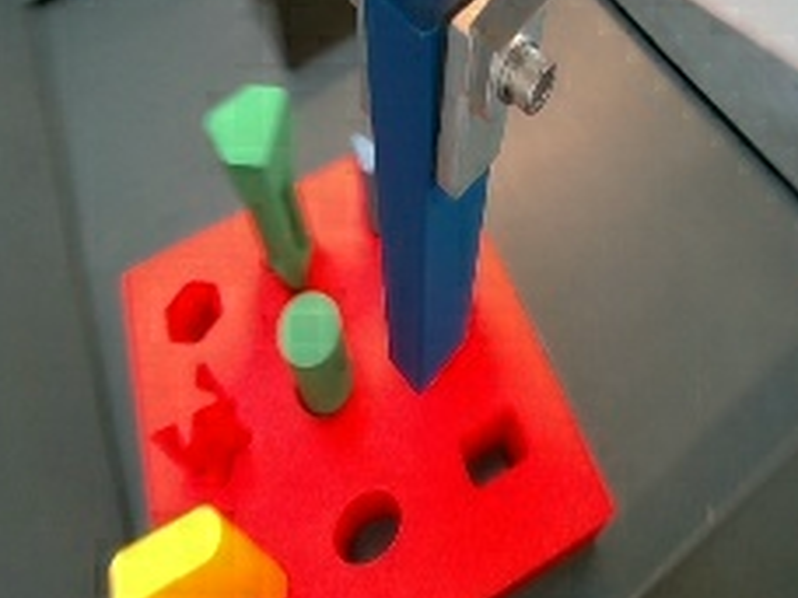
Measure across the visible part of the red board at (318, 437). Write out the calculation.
Real size ≈ 22.8 cm
Opposite edges: (153, 520), (529, 332)
Apparent size = √((529 - 153)² + (520 - 332)²) = 420 px
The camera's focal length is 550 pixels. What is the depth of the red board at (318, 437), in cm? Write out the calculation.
Distance = focal length · real size / apparent size = 550 · 22.8 / 420 = 29.9 cm
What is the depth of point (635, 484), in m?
0.33
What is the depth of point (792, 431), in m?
0.34
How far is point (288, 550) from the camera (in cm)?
28.8
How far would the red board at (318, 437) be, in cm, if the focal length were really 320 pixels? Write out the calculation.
Distance = focal length · real size / apparent size = 320 · 22.8 / 420 = 17.4 cm
